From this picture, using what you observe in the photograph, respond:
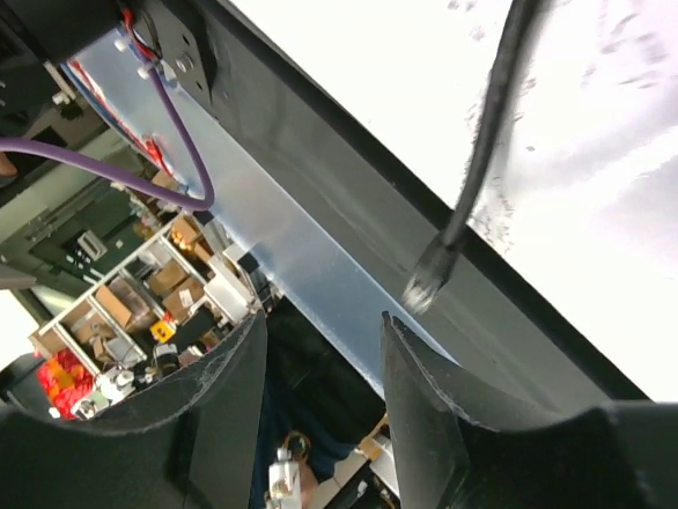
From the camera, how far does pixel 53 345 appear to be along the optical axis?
375.7 cm

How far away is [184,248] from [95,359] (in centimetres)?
120.1

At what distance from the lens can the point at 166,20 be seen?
9.68 inches

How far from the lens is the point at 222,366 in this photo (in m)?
0.098

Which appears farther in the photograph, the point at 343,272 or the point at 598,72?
the point at 343,272

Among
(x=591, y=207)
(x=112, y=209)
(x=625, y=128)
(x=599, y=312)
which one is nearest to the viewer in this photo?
(x=625, y=128)

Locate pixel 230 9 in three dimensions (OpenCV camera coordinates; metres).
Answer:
(-0.052, -0.118, 0.217)

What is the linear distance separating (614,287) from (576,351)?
0.187ft

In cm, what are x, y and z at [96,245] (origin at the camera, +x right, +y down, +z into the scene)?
(-255.2, -9.1, 467.4)

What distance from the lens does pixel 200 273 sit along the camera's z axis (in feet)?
13.091

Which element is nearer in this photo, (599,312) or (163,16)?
(599,312)

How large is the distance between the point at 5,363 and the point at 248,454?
4982 mm

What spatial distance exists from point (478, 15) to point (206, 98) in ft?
0.754

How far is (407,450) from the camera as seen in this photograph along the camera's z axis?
0.098m

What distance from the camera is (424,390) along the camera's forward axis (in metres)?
0.085

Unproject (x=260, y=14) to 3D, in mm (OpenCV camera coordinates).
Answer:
(-33, -101, 190)

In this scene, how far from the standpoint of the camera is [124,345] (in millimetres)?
3797

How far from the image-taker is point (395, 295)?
0.314m

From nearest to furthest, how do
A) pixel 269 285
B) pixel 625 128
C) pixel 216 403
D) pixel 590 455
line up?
1. pixel 590 455
2. pixel 216 403
3. pixel 625 128
4. pixel 269 285

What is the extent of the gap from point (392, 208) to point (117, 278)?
419.8cm

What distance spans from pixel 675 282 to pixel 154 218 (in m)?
5.099

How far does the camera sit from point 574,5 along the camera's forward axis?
0.095 meters

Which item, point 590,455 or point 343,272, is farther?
point 343,272
